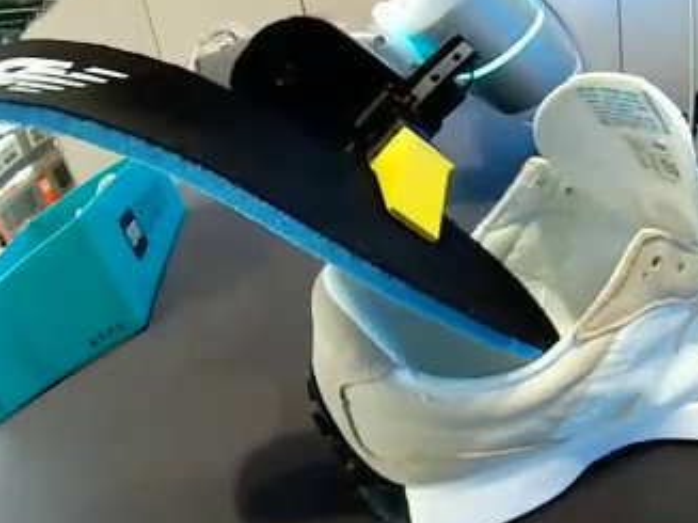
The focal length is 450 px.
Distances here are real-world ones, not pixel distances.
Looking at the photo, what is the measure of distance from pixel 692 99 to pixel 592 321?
2332 millimetres

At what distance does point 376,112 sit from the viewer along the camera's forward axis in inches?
8.11

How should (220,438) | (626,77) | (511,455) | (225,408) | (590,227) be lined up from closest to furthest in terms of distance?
1. (626,77)
2. (511,455)
3. (590,227)
4. (220,438)
5. (225,408)

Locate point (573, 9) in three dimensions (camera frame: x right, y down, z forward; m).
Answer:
(1.019, -1.403, 1.907)

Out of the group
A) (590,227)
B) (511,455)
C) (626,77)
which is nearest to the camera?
(626,77)

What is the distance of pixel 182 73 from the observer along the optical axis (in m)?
0.129

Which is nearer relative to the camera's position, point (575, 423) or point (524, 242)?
point (575, 423)

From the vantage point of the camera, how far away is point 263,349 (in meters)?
0.339

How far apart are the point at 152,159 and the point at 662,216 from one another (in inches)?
6.87

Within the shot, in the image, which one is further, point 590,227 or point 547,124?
point 590,227

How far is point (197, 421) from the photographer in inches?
11.68

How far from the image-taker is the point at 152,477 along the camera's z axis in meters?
0.267

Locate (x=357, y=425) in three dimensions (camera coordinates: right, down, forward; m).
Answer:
(0.002, 0.056, 0.148)

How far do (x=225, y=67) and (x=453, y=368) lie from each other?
72.77 inches

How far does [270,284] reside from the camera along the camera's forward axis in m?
0.419

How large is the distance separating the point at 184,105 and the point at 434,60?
13.3 cm

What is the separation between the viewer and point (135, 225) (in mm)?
514

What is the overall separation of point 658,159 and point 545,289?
0.092m

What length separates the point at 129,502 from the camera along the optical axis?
255 millimetres

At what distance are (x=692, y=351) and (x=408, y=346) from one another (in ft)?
0.407

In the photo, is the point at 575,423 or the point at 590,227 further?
the point at 590,227

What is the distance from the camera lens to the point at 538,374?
12.9 centimetres

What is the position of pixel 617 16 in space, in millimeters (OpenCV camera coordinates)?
(1292, -1454, 1900)
